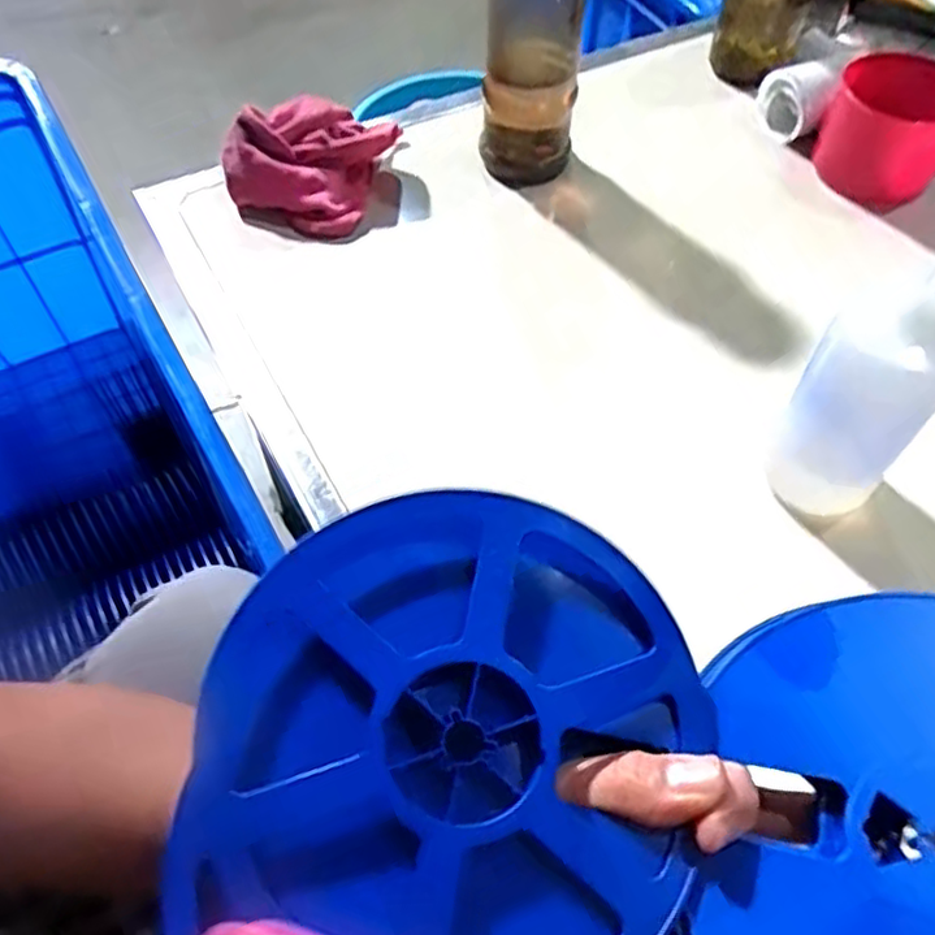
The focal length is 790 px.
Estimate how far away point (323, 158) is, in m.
0.62
